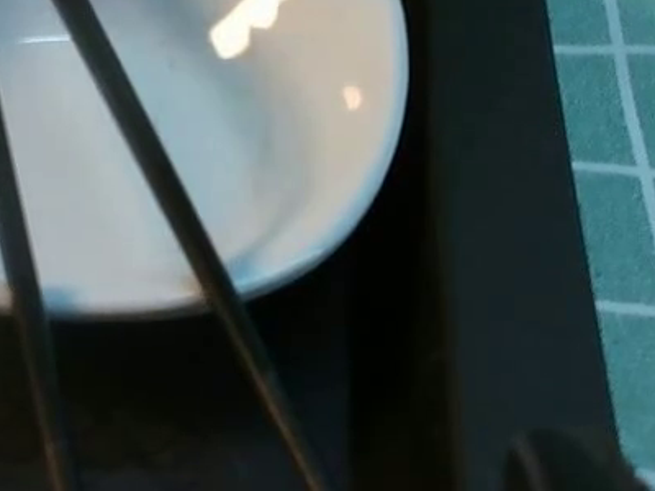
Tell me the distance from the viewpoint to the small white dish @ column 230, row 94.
31.0 centimetres.

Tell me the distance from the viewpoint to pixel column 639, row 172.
32.6 centimetres.

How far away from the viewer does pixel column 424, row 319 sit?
25.2 centimetres.

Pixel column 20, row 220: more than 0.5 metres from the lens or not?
No.

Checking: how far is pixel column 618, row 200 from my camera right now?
32.0 centimetres.

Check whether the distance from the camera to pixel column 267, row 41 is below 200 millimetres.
No.

